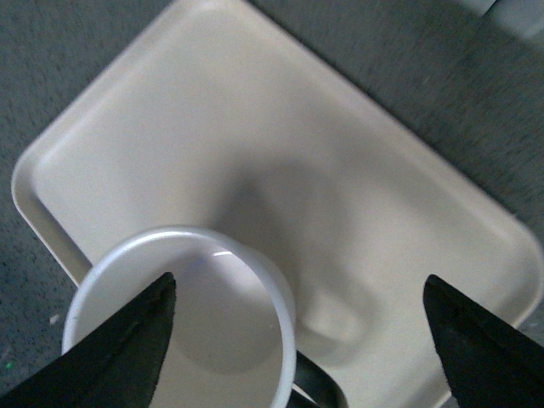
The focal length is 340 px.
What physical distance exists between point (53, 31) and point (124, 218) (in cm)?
17.3

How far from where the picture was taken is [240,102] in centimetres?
23.9

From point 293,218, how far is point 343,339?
0.08 meters

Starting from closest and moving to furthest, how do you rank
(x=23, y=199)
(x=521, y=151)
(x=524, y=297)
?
(x=524, y=297) → (x=521, y=151) → (x=23, y=199)

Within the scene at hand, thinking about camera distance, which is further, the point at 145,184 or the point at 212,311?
the point at 145,184

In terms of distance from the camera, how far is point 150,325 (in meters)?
0.08

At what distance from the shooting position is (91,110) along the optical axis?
0.25 m

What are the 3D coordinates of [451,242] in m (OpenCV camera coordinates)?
(0.109, 0.021, 0.205)

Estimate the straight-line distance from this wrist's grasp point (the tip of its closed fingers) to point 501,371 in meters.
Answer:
0.05

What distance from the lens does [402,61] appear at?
0.23 meters

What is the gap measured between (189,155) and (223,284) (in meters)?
0.09

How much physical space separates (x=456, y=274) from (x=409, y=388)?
72mm

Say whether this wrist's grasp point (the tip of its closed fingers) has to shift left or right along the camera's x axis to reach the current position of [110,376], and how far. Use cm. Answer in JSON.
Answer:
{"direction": "left", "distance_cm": 3.9}

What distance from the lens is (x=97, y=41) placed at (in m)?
0.27

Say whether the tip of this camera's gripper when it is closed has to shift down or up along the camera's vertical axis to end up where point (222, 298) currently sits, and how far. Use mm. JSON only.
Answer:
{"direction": "down", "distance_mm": 35}

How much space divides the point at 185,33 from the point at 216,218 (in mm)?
147

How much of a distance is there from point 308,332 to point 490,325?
0.14m

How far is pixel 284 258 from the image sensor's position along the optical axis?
215mm

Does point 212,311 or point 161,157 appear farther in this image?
point 161,157

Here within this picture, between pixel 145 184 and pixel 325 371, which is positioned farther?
pixel 145 184

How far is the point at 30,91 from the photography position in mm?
265

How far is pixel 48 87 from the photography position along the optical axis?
10.37 inches

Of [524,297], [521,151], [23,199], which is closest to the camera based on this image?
[524,297]

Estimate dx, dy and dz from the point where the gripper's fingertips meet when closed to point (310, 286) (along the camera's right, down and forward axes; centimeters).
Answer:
(1.6, 2.6, 11.0)

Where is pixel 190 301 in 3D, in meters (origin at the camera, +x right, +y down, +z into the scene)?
(-0.052, 0.060, 0.216)

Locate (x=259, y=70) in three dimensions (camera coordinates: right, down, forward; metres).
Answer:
(-0.009, -0.098, 0.242)

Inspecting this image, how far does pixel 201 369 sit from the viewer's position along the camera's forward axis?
20.5cm
